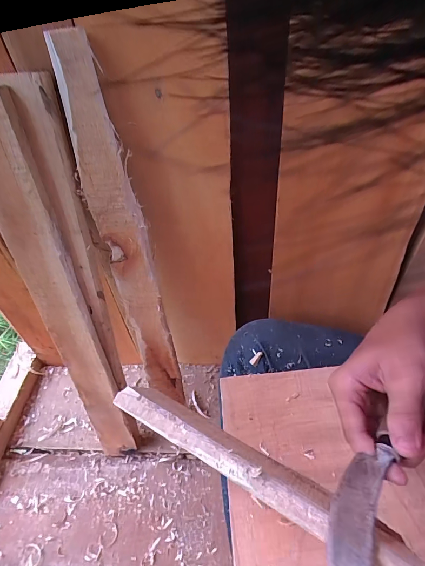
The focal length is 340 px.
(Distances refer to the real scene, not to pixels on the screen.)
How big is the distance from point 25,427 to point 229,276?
441mm

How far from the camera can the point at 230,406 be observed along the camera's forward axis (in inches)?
14.24

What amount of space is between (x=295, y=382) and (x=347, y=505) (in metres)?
0.169

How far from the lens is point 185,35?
20.7 centimetres

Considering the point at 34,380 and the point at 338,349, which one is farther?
the point at 34,380

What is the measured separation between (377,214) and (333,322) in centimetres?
17.4

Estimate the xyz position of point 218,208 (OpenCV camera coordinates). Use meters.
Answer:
(0.007, -0.085, 0.386)

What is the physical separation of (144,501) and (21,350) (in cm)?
35.2

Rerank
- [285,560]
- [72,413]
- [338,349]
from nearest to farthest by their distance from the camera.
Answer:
[285,560] < [338,349] < [72,413]

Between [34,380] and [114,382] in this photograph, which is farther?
[34,380]

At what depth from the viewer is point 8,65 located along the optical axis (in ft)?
0.961

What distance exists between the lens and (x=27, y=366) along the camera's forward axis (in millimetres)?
618

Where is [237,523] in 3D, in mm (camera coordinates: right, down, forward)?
(20, 201, 281)

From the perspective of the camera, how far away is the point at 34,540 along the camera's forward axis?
0.471m

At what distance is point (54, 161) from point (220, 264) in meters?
0.228

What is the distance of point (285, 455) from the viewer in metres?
0.318

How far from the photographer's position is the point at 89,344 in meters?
0.414

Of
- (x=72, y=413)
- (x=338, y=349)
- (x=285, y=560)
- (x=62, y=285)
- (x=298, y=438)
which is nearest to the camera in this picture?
(x=285, y=560)

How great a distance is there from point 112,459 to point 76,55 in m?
0.536

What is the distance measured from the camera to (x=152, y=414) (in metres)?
0.257

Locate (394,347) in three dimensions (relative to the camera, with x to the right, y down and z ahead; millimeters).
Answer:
(142, 50, 263)

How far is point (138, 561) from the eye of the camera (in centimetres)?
44.9

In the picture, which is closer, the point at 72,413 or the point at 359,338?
the point at 359,338
